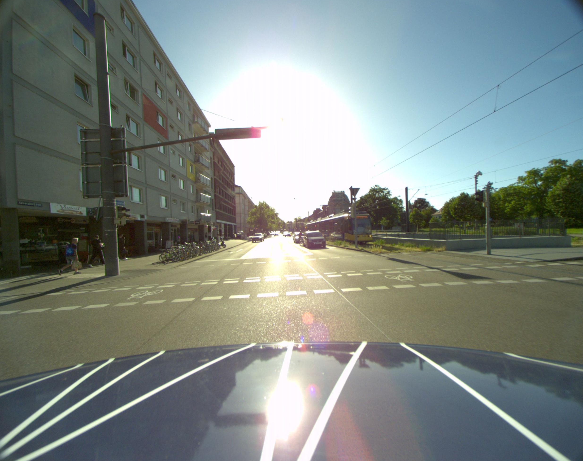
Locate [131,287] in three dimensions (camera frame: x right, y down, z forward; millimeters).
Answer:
(-5828, 2091, 7807)

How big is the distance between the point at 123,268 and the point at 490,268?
17.5 m

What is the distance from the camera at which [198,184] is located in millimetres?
31410

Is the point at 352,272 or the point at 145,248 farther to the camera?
the point at 145,248

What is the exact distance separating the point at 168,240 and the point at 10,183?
14055 mm

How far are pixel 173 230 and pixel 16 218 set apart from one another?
64.1 ft

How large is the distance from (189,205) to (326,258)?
877 inches

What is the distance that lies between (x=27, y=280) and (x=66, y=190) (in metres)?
5.07

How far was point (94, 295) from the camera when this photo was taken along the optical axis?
699 cm

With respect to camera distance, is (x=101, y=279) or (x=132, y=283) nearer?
(x=132, y=283)

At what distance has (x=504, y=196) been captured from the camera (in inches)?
2479

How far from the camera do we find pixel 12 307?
6.05 m

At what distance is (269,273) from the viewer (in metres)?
9.16

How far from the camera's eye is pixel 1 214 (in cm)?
1082

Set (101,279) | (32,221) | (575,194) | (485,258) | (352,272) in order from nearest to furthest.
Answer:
(352,272), (101,279), (485,258), (32,221), (575,194)

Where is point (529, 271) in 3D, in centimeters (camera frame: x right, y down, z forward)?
(800, 139, 720)

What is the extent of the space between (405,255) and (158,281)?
41.3ft

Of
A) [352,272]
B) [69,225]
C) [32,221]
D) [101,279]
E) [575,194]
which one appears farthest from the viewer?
[575,194]

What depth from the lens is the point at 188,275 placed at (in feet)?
31.9

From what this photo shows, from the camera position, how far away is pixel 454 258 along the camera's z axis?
35.4 feet

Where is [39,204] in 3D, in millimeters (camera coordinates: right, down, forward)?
(-12269, -1255, 10513)

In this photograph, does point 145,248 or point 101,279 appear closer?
point 101,279

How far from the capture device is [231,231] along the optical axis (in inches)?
2137
